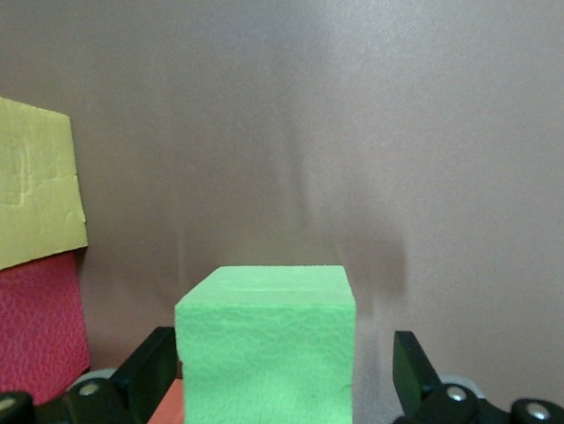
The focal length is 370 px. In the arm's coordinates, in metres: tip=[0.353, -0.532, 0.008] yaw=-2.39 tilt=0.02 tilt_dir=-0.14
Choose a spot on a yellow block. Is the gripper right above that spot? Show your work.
Yellow block: pixel (34, 191)
Where the gripper would land: (285, 350)
Gap right in the image ~ -0.099 m
Gap up in the image ~ 0.072 m
Image right, in the arm's axes = (cos(yaw), sin(yaw)) = (cos(-2.39), sin(-2.39)) = (-0.731, -0.683)
Image up, in the arm's axes = (-sin(yaw), cos(yaw)) = (0.683, -0.731)
Move = gap right * image right + gap up * image up = -0.099 * (-0.731, -0.683) + 0.072 * (0.683, -0.731) = (0.122, 0.015) m
Goal = tip + move = (0.353, -0.532) + (0.122, 0.015) = (0.475, -0.517) m
Length of the move = sqrt(0.122**2 + 0.015**2) = 0.123 m
Lined up (within 0.02 m)? 0.123 >= 0.02, so no
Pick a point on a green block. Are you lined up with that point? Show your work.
Green block: pixel (267, 348)
Where the gripper would land: (285, 350)
Gap right in the image ~ -0.002 m
Gap up in the image ~ 0.023 m
Image right, in the arm's axes = (cos(yaw), sin(yaw)) = (cos(-2.39), sin(-2.39)) = (-0.731, -0.683)
Image up, in the arm's axes = (-sin(yaw), cos(yaw)) = (0.683, -0.731)
Move = gap right * image right + gap up * image up = -0.002 * (-0.731, -0.683) + 0.023 * (0.683, -0.731) = (0.017, -0.015) m
Goal = tip + move = (0.353, -0.532) + (0.017, -0.015) = (0.370, -0.547) m
Length of the move = sqrt(0.017**2 + (-0.015)**2) = 0.023 m
Lined up (within 0.02 m)? 0.023 >= 0.02, so no
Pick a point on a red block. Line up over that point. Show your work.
Red block: pixel (38, 324)
Where the gripper would land: (285, 350)
Gap right in the image ~ -0.102 m
Gap up in the image ~ 0.017 m
Image right, in the arm's axes = (cos(yaw), sin(yaw)) = (cos(-2.39), sin(-2.39)) = (-0.731, -0.683)
Image up, in the arm's axes = (-sin(yaw), cos(yaw)) = (0.683, -0.731)
Move = gap right * image right + gap up * image up = -0.102 * (-0.731, -0.683) + 0.017 * (0.683, -0.731) = (0.086, 0.057) m
Goal = tip + move = (0.353, -0.532) + (0.086, 0.057) = (0.439, -0.475) m
Length of the move = sqrt(0.086**2 + 0.057**2) = 0.103 m
Lined up before moving (within 0.02 m)? 0.103 >= 0.02, so no
